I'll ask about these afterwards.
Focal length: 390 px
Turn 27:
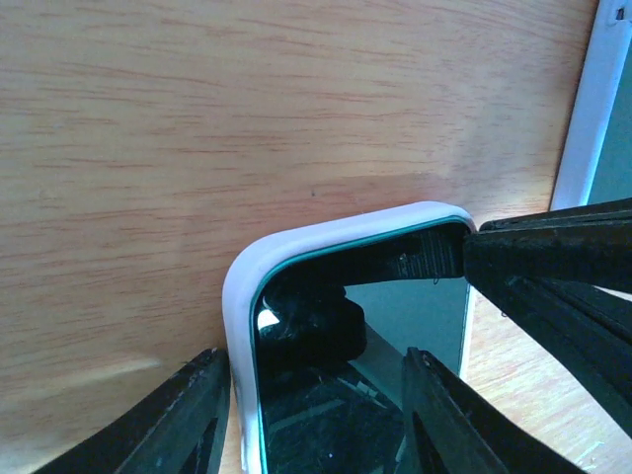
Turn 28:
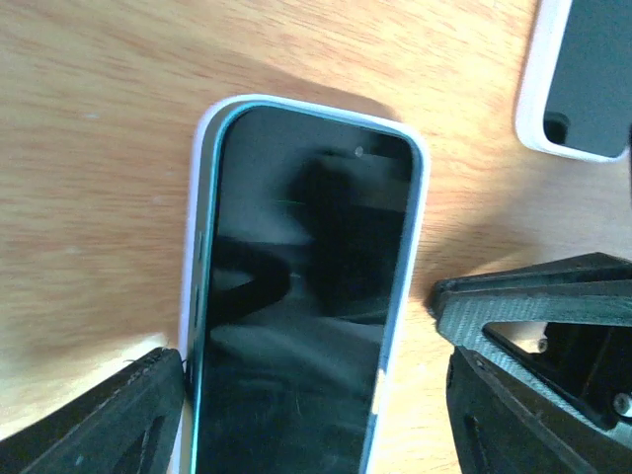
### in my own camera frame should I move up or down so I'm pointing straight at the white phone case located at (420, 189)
Up

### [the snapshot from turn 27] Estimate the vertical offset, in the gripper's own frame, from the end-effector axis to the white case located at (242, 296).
Up: 26 mm

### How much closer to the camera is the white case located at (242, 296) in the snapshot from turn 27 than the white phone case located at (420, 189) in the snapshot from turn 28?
43 mm

